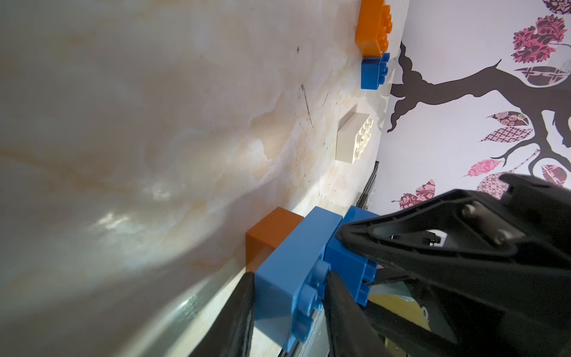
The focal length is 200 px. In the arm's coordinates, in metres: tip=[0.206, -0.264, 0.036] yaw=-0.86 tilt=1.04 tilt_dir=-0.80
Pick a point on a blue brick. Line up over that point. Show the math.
Blue brick: at (287, 269)
Where the gripper would land: (253, 265)
Error right in the picture ≈ -0.006 m, after correcting for the viewing angle (in raw pixels, the point is right of the landing spot)
Error up in the picture ≈ 0.018 m, after correcting for the viewing angle (in raw pixels, the point is below the landing spot)
Picture right, in the arm's axes = (cos(yaw), sin(yaw)) = (cos(-0.86), sin(-0.86)) = (0.652, -0.758)
Picture up, in the arm's axes = (-sin(yaw), cos(yaw)) = (0.758, 0.652)
Move = error right * picture right + error up * picture up = -0.006 * (0.652, -0.758) + 0.018 * (0.758, 0.652) = (0.010, 0.016) m
New position = tip + move = (0.206, -0.264) + (0.010, 0.016) = (0.216, -0.248) m
Distance to move = sqrt(0.010^2 + 0.016^2) = 0.019 m
Lined up before the move (within 0.02 m)? 0.019 < 0.02, so yes
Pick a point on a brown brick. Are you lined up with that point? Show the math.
Brown brick: at (272, 235)
Where the gripper would land: (253, 265)
Error right in the picture ≈ 0.008 m
Error up in the picture ≈ 0.017 m
Picture right, in the arm's axes = (cos(yaw), sin(yaw)) = (cos(-0.86), sin(-0.86)) = (0.652, -0.758)
Picture up, in the arm's axes = (-sin(yaw), cos(yaw)) = (0.758, 0.652)
Move = error right * picture right + error up * picture up = 0.008 * (0.652, -0.758) + 0.017 * (0.758, 0.652) = (0.018, 0.005) m
New position = tip + move = (0.206, -0.264) + (0.018, 0.005) = (0.224, -0.259) m
Distance to move = sqrt(0.018^2 + 0.005^2) = 0.019 m
Lined up (within 0.02 m)? 0.019 < 0.02, so yes
